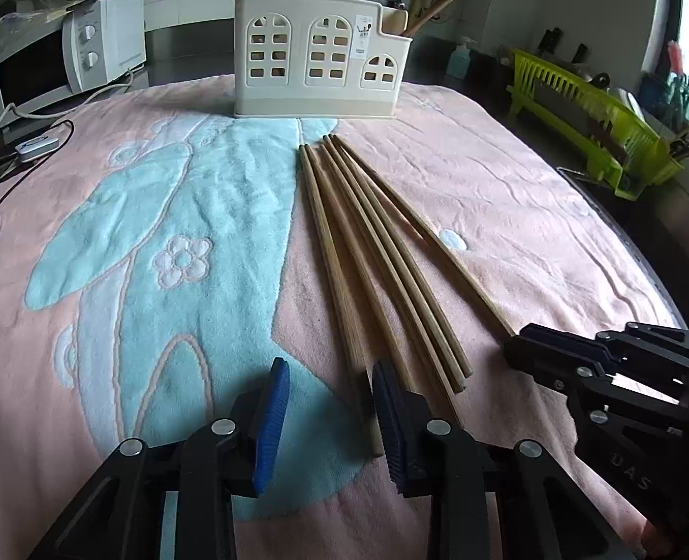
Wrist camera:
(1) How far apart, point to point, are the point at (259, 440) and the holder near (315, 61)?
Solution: 0.33 m
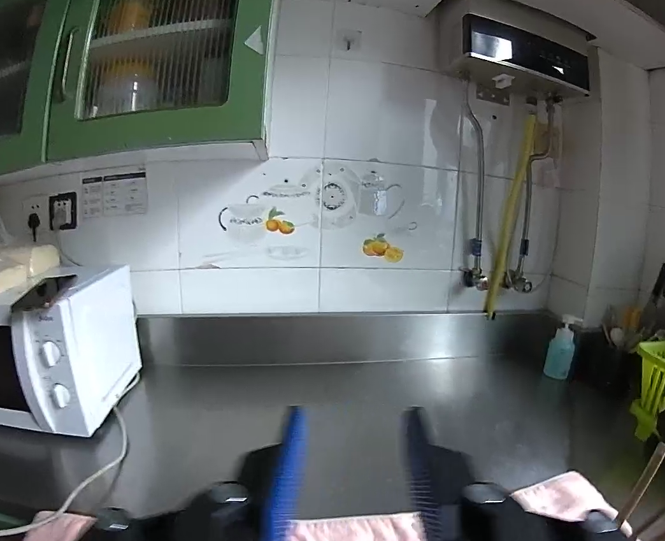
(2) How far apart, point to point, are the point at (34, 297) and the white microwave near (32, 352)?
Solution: 0.09 m
